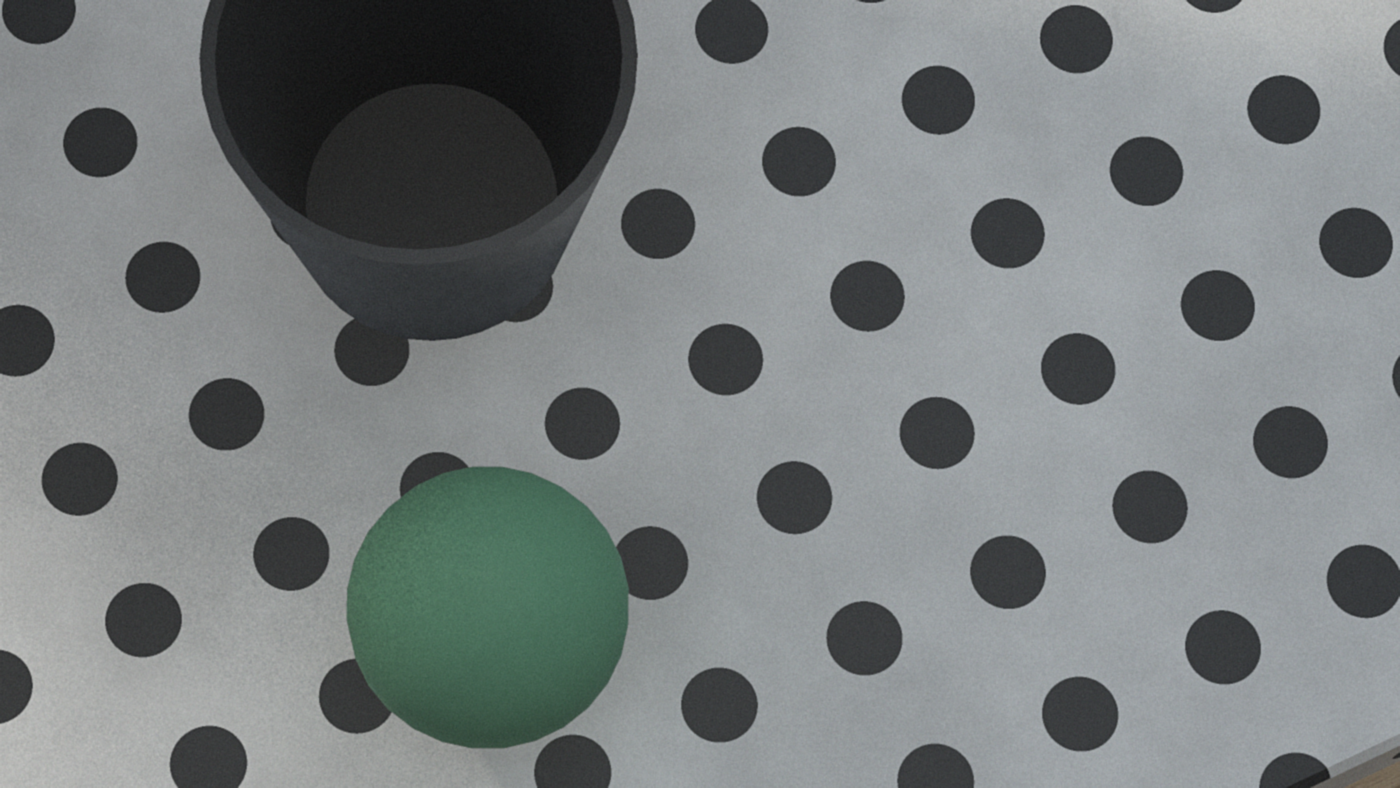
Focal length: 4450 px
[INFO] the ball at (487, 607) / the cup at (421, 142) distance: 127 millimetres.
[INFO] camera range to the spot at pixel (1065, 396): 938 millimetres.
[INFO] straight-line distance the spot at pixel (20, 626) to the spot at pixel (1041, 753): 212 millimetres.
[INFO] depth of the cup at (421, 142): 946 millimetres.
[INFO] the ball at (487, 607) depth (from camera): 864 millimetres.
